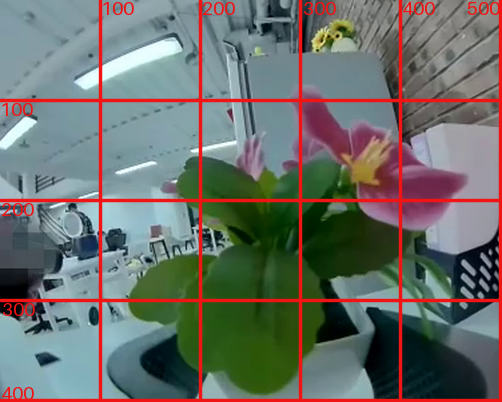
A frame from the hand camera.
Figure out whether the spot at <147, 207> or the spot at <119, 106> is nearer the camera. the spot at <119, 106>
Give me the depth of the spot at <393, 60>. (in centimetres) 56.4 centimeters
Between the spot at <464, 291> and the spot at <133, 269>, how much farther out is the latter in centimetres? 272.1 centimeters
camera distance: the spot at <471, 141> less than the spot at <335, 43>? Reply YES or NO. YES
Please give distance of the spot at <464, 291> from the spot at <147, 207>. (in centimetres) 572.7 centimeters
